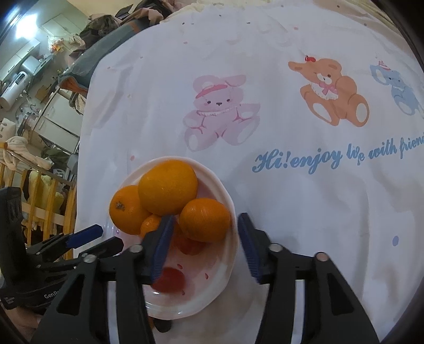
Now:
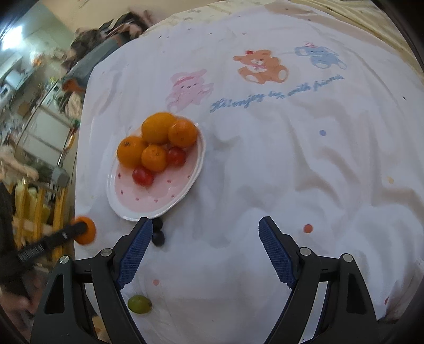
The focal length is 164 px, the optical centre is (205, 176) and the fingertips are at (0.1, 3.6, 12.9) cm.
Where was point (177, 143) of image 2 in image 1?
[193, 236]
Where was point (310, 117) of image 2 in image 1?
[390, 208]
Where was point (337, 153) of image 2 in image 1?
[398, 277]
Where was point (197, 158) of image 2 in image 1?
[224, 263]
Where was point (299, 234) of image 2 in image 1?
out of view
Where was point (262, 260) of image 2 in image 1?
out of view
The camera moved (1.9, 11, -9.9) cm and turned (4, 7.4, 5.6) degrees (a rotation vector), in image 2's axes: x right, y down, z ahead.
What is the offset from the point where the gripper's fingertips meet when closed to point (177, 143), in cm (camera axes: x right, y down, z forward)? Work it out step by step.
In image 1: (193, 236)
Lens distortion: small
With the camera's turn undone = (193, 236) rotated by (-4, -7.4, -5.6) degrees = (178, 252)
Shift in y = 252 - 143 = 109 px
Pixels from centre = 252 - 176 = 76 px
Depth = (focal length * move down - pixels from centre * move ahead) / shift = (164 * 11 - 76 * (-9.9)) / 109 = (1804 - (-752.4)) / 109 = 2556.4 / 109 = 23.5 cm
Right of the camera ~ -4.2 cm
Down from the camera ~ -4.7 cm
From the fingertips = (right, down, depth) - fingertips = (-4.2, -4.7, 23.5) - (0.1, 3.6, 12.9) = (-4.3, -8.3, 10.6) cm
Would the fingertips close on that exact spot? no
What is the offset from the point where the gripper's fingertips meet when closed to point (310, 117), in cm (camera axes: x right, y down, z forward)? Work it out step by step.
In image 1: (390, 208)
Lens distortion: too large to triangulate
Estimated depth ~ 19.5 cm
Right of the camera ~ 15.6 cm
Down from the camera ~ -8.8 cm
From the fingertips = (right, down, depth) - fingertips = (15.6, -8.8, 19.5) - (0.1, 3.6, 12.9) = (15.5, -12.4, 6.6) cm
Would the fingertips close on that exact spot? no
